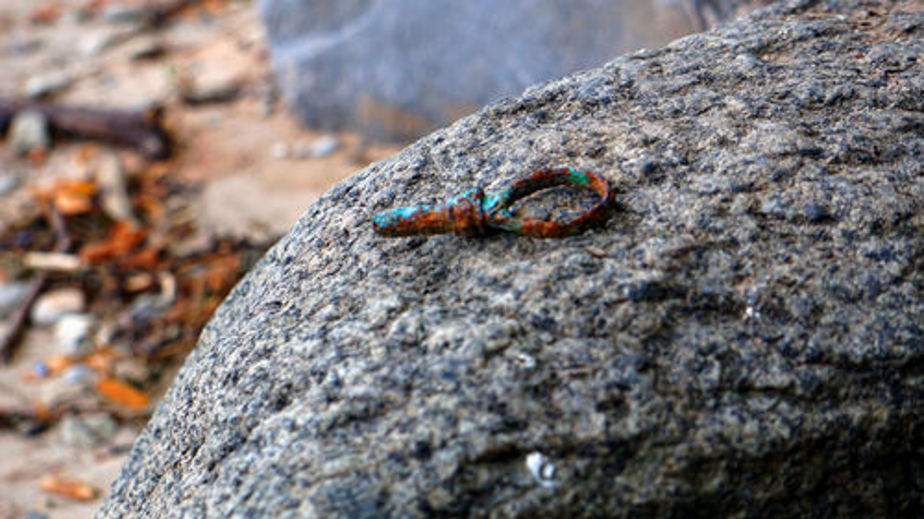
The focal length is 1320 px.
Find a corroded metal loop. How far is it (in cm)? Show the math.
Location: (498, 209)
Edges: (374, 226), (610, 196)
Apparent size = √((610 - 374)² + (226 - 196)²) = 238 px
Real size ≈ 7.7 cm
Depth = focal length · real size / apparent size = 1320 · 7.7 / 238 = 42.7 cm
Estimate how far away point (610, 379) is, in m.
0.406
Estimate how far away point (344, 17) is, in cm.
82.8
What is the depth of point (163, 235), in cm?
79.2
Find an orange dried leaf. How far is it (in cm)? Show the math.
Location: (113, 242)
Edges: (82, 257), (143, 229)
Apparent size = √((143 - 82)² + (257 - 229)²) = 67 px
Real size ≈ 4.0 cm
Depth = focal length · real size / apparent size = 1320 · 4.0 / 67 = 78.8 cm
